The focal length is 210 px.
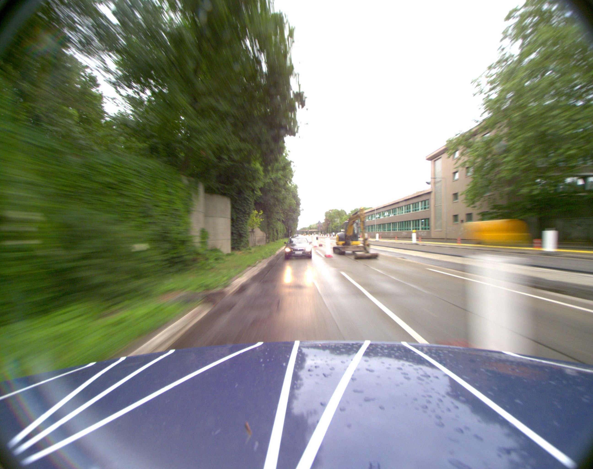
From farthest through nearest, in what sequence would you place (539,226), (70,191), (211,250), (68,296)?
(539,226)
(211,250)
(70,191)
(68,296)

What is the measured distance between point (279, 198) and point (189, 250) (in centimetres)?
1843

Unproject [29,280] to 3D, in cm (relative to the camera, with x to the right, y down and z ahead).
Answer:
(-462, 75, 358)

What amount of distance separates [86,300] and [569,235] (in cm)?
3978

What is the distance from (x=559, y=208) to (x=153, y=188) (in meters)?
35.2

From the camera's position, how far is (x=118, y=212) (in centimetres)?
700

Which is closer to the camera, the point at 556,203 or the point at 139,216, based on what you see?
the point at 139,216

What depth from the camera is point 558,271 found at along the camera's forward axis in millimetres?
7450

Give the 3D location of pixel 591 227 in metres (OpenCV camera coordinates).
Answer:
(30.74, -0.92, 21.83)

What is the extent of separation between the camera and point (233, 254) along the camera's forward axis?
47.7 feet

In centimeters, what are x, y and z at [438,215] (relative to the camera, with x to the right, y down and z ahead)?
(2716, -413, 4006)

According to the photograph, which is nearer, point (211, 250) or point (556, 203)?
point (211, 250)

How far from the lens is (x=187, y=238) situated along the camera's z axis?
778 centimetres

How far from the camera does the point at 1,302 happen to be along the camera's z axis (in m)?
3.17

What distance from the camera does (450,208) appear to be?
36645mm

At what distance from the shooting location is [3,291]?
3238 mm

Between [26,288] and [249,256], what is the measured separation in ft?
34.2

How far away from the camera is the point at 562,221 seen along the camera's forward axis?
935 inches

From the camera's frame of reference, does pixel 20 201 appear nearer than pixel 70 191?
Yes

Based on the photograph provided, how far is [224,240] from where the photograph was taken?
14.2 m

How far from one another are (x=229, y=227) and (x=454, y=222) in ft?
125

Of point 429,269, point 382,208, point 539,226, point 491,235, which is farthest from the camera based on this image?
point 382,208

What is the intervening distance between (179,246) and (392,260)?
11.1 metres
